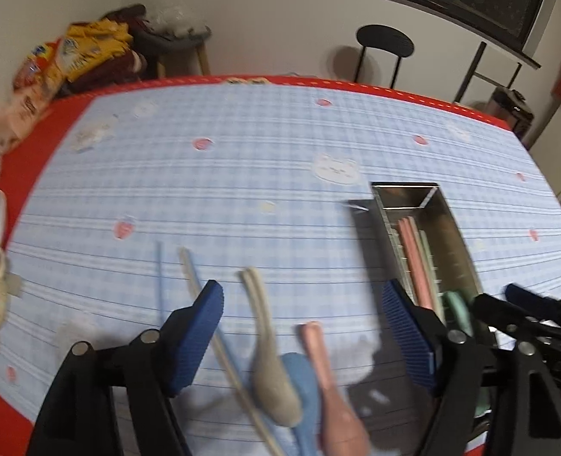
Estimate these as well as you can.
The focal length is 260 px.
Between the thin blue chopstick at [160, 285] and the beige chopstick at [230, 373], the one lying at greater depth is the thin blue chopstick.
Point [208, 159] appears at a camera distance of 334 mm.
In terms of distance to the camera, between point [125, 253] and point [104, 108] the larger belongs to point [104, 108].
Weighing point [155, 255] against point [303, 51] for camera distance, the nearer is point [155, 255].
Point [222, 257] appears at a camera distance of 260 mm.
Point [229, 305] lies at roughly 235 mm from the camera.
